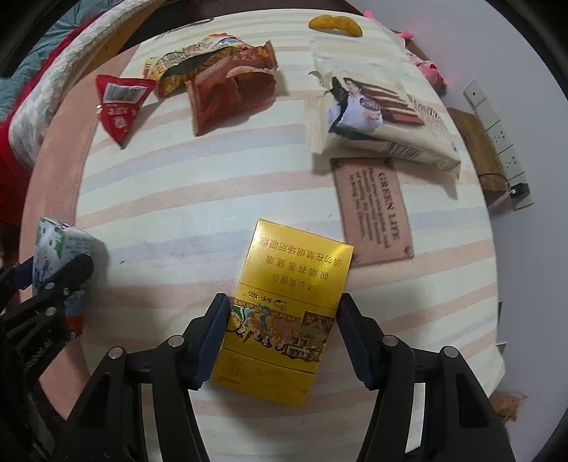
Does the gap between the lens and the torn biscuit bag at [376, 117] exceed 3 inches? Yep.
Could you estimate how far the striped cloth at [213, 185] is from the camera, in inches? ~5.6 inches.
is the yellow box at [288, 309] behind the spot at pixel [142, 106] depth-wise Nope.
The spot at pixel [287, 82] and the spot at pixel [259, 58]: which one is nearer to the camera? The spot at pixel [259, 58].
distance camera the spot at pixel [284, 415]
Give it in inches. ~4.7 inches.
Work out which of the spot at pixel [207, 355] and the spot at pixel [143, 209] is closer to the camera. The spot at pixel [207, 355].
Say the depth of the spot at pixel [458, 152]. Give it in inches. ~5.9 inches.
